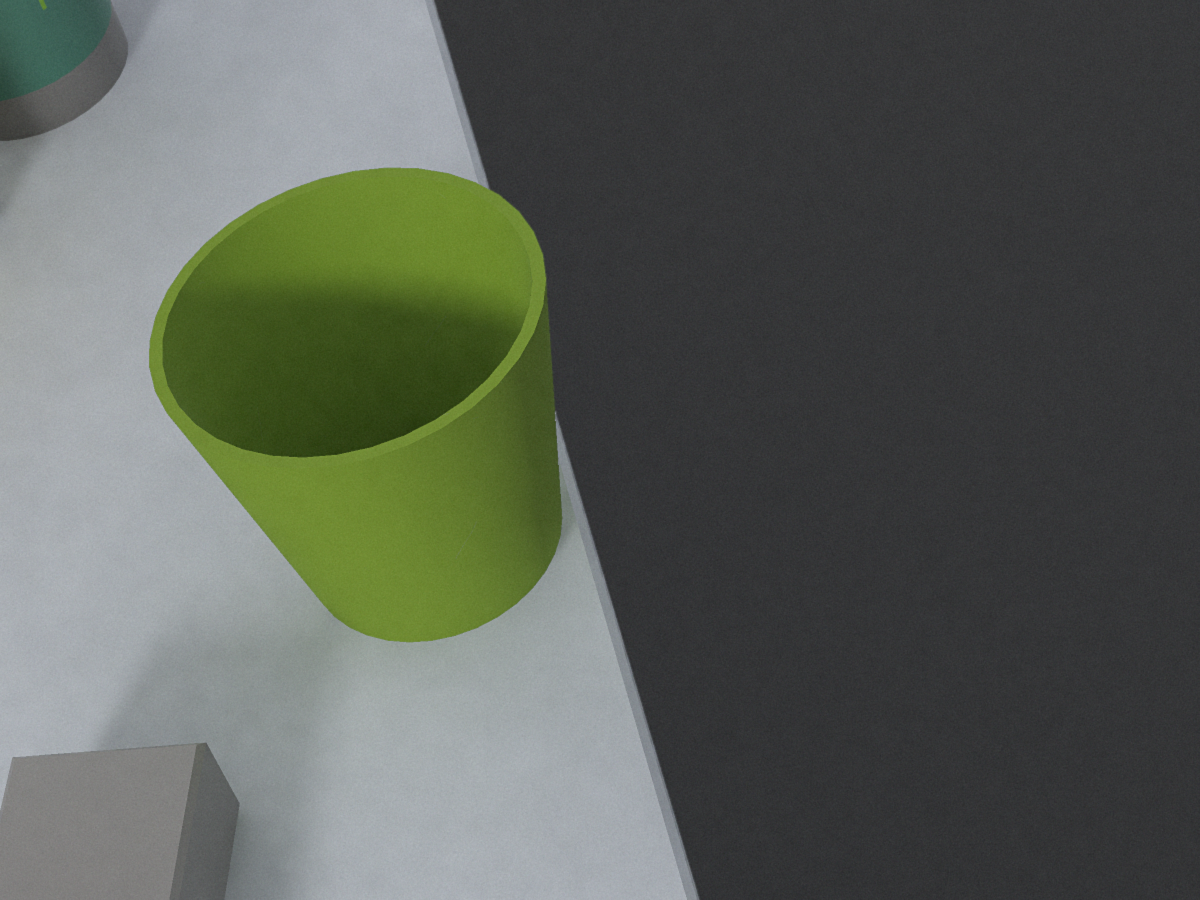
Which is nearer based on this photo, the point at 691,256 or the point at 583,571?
the point at 583,571

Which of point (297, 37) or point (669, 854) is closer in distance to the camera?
point (669, 854)

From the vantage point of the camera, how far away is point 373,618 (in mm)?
614

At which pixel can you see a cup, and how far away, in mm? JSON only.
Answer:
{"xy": [368, 363], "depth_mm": 642}

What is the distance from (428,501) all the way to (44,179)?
238mm

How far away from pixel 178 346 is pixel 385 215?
2.27 inches

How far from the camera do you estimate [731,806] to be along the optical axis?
138.9 centimetres

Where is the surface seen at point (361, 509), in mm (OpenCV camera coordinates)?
(-51, 13, 569)

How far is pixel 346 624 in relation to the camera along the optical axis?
0.63 m

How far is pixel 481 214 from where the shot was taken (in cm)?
60.2

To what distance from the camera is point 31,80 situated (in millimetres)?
758

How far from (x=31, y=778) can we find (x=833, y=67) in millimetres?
1235

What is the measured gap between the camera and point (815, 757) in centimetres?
139.9

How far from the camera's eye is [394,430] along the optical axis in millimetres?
655

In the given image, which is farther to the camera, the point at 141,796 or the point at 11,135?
the point at 11,135

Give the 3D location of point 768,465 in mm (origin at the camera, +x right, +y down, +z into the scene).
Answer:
(96, 9, 1535)

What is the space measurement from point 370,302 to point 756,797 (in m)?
0.80

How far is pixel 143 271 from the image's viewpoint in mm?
724
